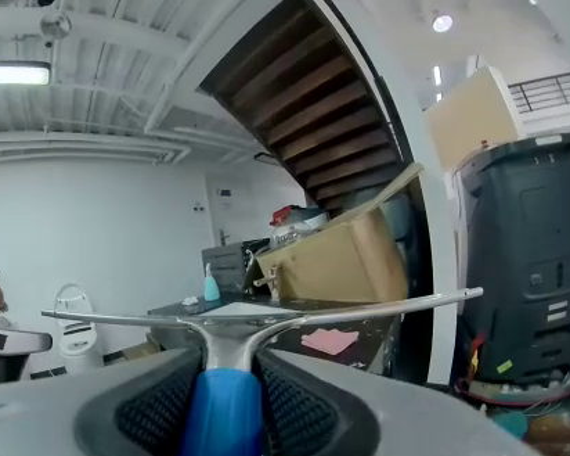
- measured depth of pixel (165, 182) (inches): 101.3
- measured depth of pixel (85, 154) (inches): 65.5
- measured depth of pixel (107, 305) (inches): 65.5
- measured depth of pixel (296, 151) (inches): 93.4
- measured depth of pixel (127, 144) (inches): 74.2
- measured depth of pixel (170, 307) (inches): 36.4
